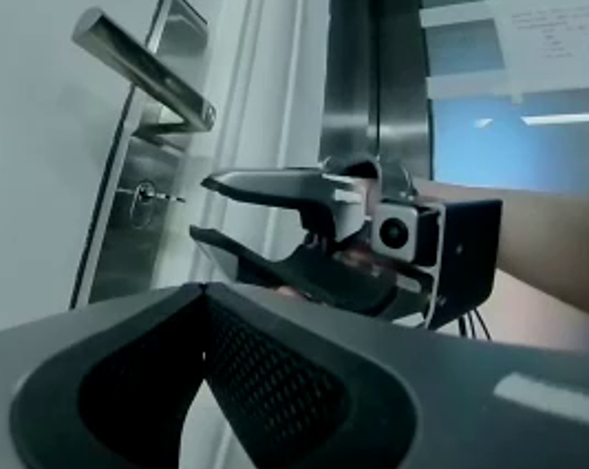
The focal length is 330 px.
The depth at the spot at (217, 216) is 31.1 cm.
Seen from the camera, the spot at (144, 31) lies at a depth of 22.4 cm.
Along the camera's viewing axis, the spot at (45, 271) is 18.7 cm out.
